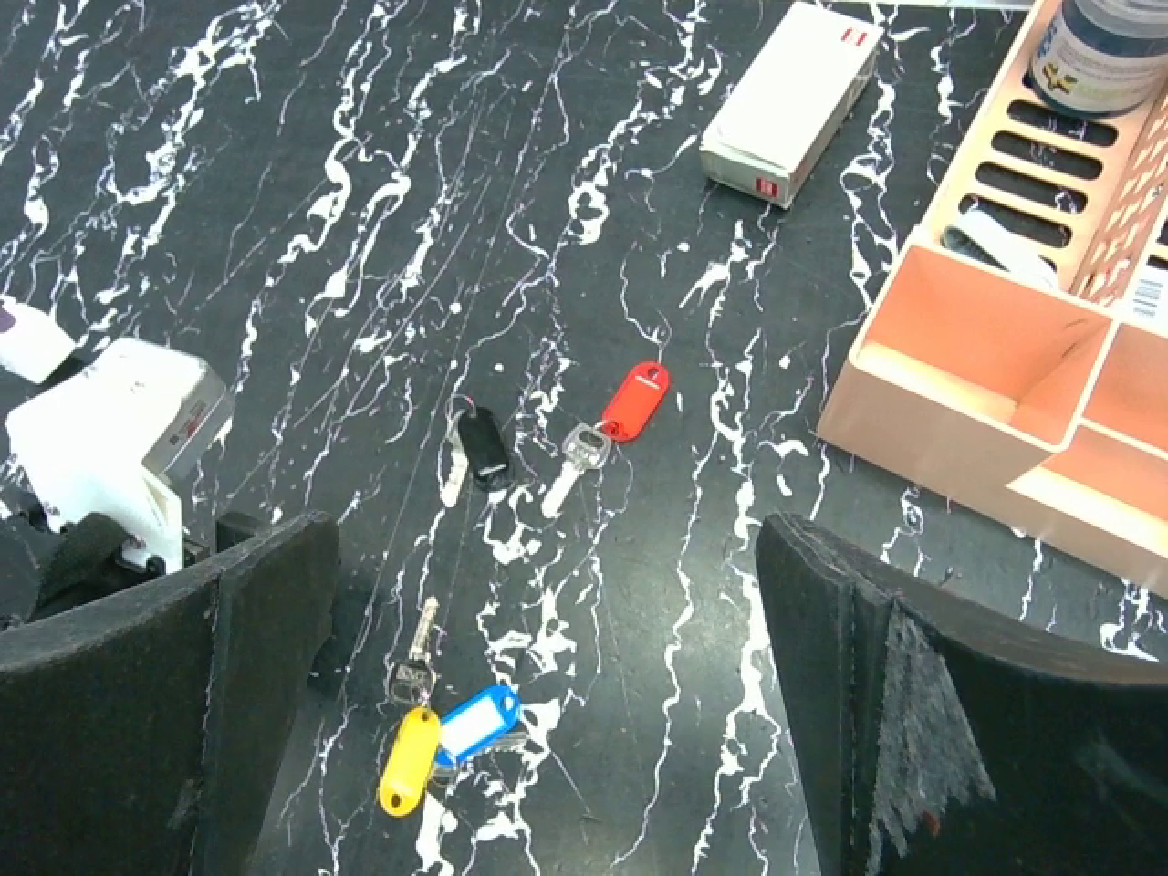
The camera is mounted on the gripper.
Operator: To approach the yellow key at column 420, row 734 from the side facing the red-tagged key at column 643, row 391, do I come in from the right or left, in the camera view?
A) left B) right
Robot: B) right
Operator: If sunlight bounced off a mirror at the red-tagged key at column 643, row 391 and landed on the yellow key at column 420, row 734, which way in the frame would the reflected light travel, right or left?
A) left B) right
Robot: A) left
